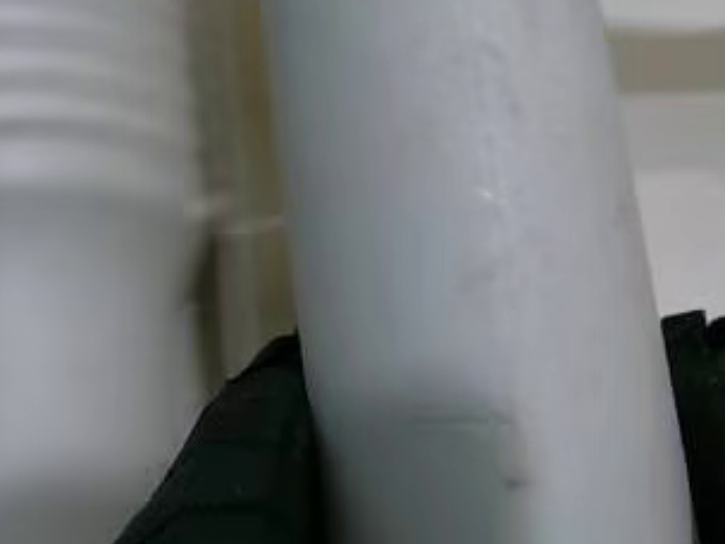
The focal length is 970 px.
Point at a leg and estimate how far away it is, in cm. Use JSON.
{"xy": [459, 297], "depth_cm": 7.2}
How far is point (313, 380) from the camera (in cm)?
8.1
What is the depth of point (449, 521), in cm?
7.1
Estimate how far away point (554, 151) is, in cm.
7.6
